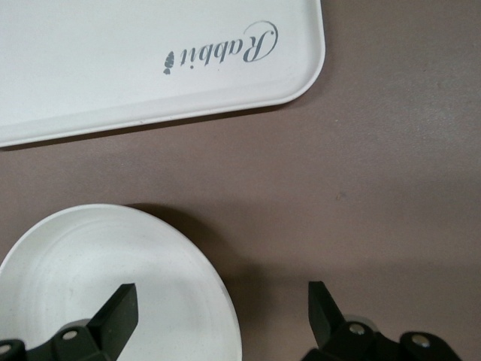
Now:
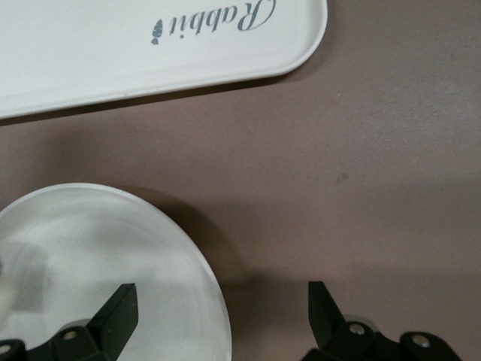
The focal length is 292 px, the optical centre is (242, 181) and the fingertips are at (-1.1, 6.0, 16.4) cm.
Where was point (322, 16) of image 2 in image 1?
[320, 50]
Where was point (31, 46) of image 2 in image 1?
[53, 75]
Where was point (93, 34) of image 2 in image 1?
[110, 64]
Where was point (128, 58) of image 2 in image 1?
[143, 86]
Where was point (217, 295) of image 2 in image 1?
[222, 292]
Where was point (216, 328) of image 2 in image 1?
[222, 320]
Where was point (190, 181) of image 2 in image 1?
[199, 197]
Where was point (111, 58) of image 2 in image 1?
[127, 86]
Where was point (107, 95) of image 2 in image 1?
[123, 122]
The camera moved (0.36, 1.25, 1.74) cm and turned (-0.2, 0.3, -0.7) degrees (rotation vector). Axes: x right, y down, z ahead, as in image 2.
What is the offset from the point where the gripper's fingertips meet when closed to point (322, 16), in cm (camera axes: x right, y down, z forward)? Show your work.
In image 1: (320, 50)
Lens distortion: small
With the camera's turn undone = (320, 50) rotated by (0.2, -0.3, 0.7) degrees = (320, 50)
Shift in y = 50 - 16 = 34 px
Pixels from centre = 50 - 181 = -131 px
Depth = (focal length * move down - pixels from centre * move ahead) / shift = (292 * 1.25 - (-131) * 1.74) / 34 = (365 - (-227.94)) / 34 = 592.94 / 34 = 17.4 cm
Right of the camera ~ 4.8 cm
Down from the camera ~ -10.0 cm
Offset = (right, down, depth) - fingertips = (4.8, -10.0, 17.4) - (-1.1, 6.0, 16.4) = (5.9, -16.0, 1.0) cm
Between the fingers? no
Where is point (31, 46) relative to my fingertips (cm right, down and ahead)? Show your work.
In image 1: (53, 75)
Lens distortion: small
With the camera's turn undone = (53, 75) rotated by (0.2, -0.3, 0.7) degrees = (52, 71)
Shift in y = 71 - 46 = 25 px
Pixels from centre = 71 - 181 = -110 px
Depth = (focal length * move down - pixels from centre * move ahead) / shift = (292 * 1.25 - (-110) * 1.74) / 25 = (365 - (-191.4)) / 25 = 556.4 / 25 = 22.3 cm
Right of the camera ~ -16.4 cm
Down from the camera ~ -10.4 cm
Offset = (right, down, depth) - fingertips = (-16.4, -10.4, 22.3) - (-1.1, 6.0, 16.4) = (-15.3, -16.4, 5.9) cm
Between the fingers? no
